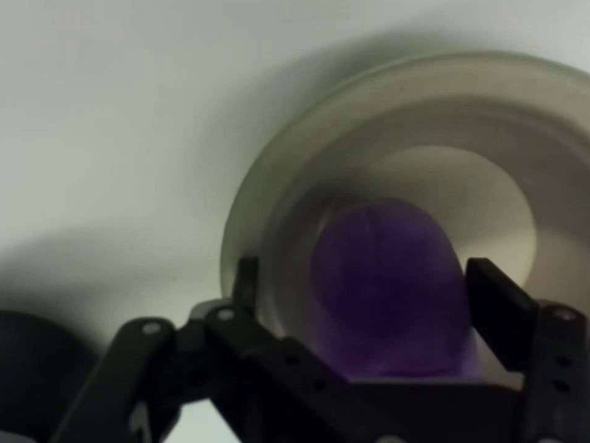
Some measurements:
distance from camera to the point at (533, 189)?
The point at (533, 189) sits about 17.8 cm away.
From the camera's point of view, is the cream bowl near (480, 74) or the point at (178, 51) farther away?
Probably the point at (178, 51).
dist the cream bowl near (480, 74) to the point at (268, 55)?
Estimated: 7.5 cm.
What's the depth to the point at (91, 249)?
Maybe 20.2 cm.
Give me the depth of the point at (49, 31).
Estimated at 17.0 cm.
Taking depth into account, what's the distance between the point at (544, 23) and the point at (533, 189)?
Estimated: 5.9 cm.
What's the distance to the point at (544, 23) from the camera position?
It's roughly 16.3 cm from the lens.
